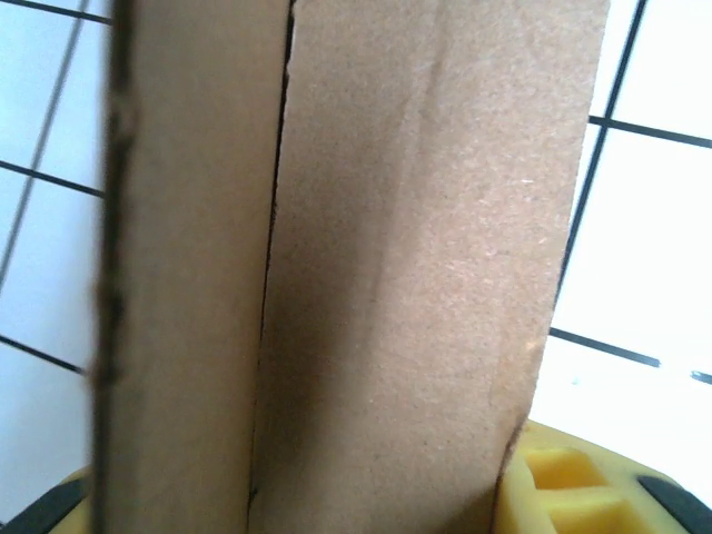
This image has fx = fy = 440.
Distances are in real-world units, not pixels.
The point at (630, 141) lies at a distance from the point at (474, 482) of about 19.8 centimetres.
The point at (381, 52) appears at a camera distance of 5.8 centimetres.
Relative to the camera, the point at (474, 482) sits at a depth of 6.1 centimetres.
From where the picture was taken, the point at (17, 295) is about 26.0 centimetres away.
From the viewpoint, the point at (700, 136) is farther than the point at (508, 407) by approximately 13.3 centimetres.
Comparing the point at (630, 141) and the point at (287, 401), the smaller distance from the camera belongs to the point at (287, 401).
